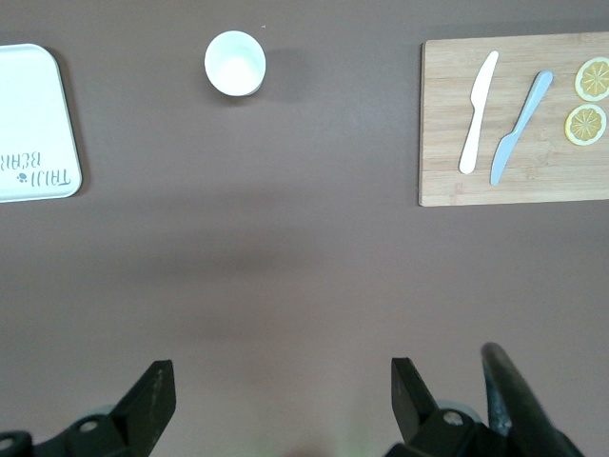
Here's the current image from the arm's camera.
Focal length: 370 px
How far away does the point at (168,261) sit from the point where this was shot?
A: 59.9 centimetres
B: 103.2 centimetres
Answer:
A: 59.9 centimetres
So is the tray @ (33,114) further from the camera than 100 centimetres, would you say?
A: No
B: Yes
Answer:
A: No
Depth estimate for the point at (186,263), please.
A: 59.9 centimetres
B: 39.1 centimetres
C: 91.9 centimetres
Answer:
A: 59.9 centimetres
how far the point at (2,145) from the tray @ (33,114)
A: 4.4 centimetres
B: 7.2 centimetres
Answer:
B: 7.2 centimetres
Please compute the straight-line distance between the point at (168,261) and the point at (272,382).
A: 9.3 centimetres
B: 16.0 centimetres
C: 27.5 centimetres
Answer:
C: 27.5 centimetres
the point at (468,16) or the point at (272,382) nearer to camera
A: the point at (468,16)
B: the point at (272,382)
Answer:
A: the point at (468,16)
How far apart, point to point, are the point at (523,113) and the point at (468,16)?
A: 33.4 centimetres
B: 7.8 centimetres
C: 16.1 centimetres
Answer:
C: 16.1 centimetres
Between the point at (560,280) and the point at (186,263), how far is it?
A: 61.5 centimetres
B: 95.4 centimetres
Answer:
A: 61.5 centimetres
